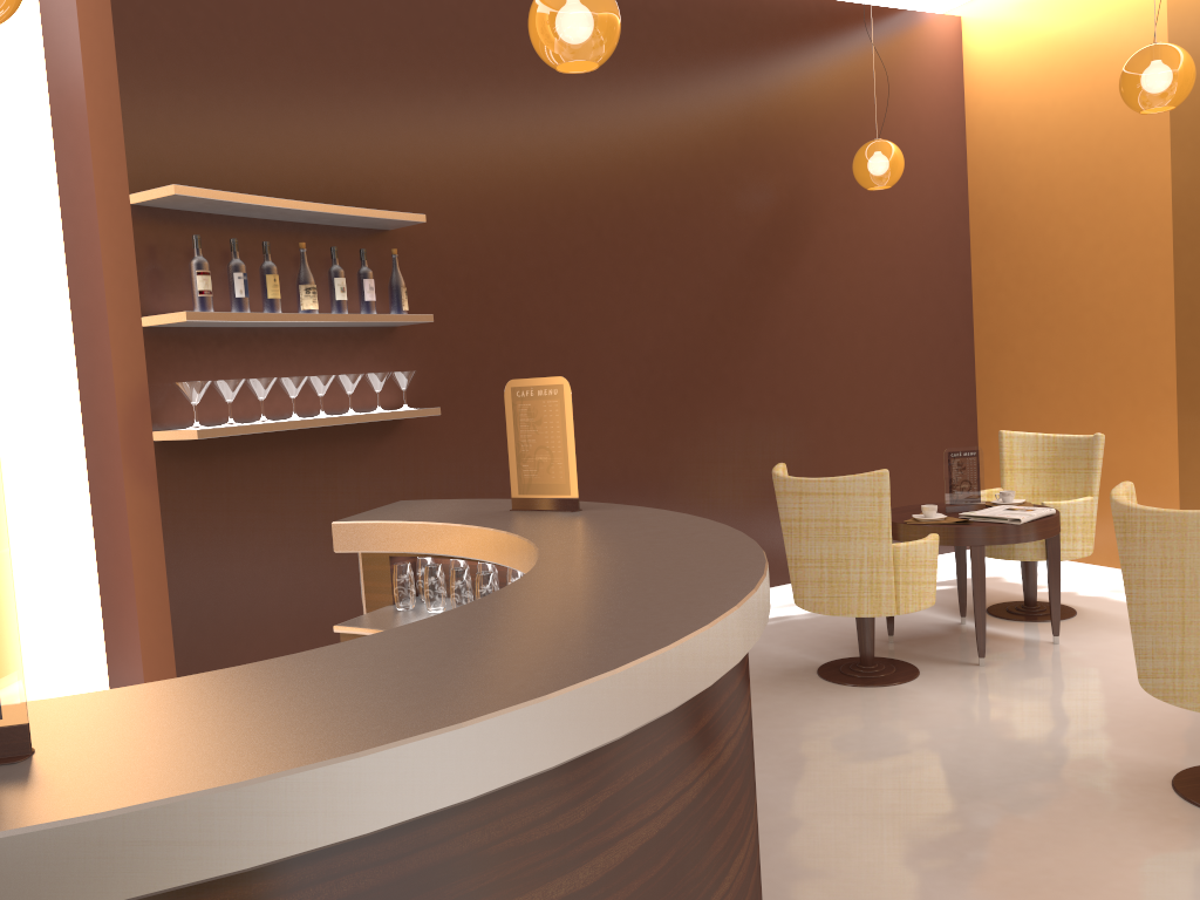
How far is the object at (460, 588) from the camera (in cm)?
308.0
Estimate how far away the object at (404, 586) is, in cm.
323.6
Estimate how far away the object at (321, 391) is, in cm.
437.5
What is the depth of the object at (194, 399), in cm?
386.6
